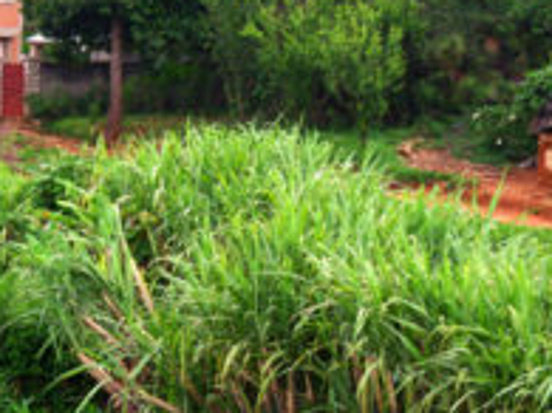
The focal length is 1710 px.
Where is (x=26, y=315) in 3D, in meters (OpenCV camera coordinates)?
(-1.68, 0.73, 11.45)

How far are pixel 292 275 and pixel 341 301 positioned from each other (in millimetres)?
345

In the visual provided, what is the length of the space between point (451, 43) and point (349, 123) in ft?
7.24

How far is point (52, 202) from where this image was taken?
15543 mm

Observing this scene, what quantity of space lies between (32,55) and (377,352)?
3002 centimetres

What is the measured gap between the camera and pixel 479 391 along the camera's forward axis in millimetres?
8442

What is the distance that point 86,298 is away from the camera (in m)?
11.4

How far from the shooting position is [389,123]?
30343mm

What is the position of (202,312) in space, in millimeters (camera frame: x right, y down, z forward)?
(-432, 611, 9920)

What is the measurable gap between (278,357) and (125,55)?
2656 cm

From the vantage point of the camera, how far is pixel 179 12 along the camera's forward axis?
3290 centimetres

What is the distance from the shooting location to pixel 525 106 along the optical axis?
85.4ft

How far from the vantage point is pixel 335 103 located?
98.6 ft

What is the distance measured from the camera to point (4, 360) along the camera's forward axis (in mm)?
11908

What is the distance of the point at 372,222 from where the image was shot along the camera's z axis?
10.6m

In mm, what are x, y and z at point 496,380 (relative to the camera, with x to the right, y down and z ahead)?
(1000, 809, 8210)

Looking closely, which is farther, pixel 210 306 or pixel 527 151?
pixel 527 151

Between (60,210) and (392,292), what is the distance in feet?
19.4

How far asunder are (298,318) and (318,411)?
527mm

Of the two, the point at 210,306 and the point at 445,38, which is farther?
the point at 445,38
